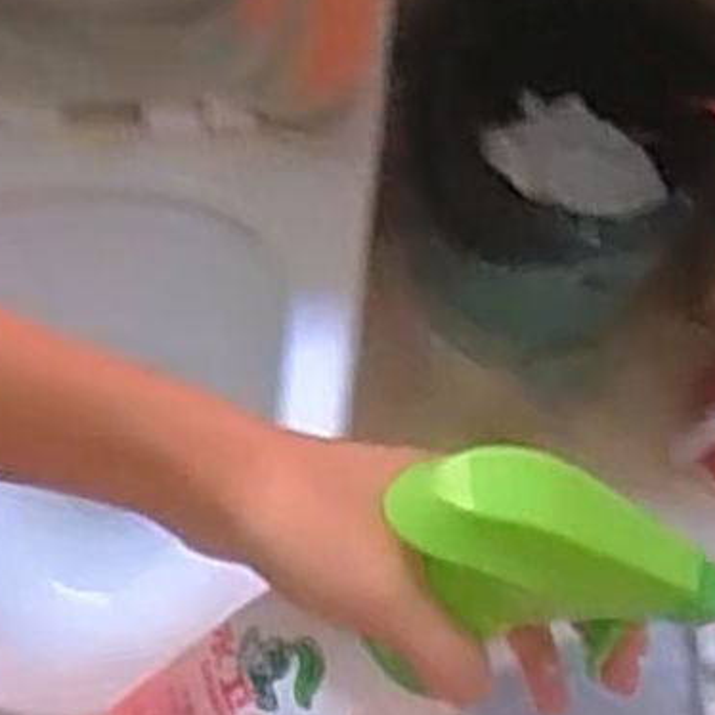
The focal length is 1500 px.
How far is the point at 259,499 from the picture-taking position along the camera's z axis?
0.402 meters

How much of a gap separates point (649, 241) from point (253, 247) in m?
0.327

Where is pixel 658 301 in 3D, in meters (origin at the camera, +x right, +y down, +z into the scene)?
(0.283, -0.051, 1.446)

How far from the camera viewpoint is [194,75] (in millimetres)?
960

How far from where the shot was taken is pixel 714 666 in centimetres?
96.4

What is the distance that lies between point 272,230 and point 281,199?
0.129 feet

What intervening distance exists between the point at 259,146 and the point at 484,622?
669mm

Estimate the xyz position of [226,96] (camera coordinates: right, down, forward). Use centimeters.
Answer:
(-8.4, -16.4, 98.0)

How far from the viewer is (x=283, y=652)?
43.3cm

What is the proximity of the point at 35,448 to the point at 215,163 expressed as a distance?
2.180 feet

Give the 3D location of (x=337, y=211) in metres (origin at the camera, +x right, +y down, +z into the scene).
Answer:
(-0.015, -0.103, 1.099)

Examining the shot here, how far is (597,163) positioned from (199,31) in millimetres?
464

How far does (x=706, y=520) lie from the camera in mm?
1379

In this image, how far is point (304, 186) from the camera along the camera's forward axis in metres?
1.073

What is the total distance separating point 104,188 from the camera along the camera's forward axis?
1077 millimetres

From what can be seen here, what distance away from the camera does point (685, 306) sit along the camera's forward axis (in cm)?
139.4

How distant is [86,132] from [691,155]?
1.979 ft

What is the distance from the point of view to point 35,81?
3.198 feet
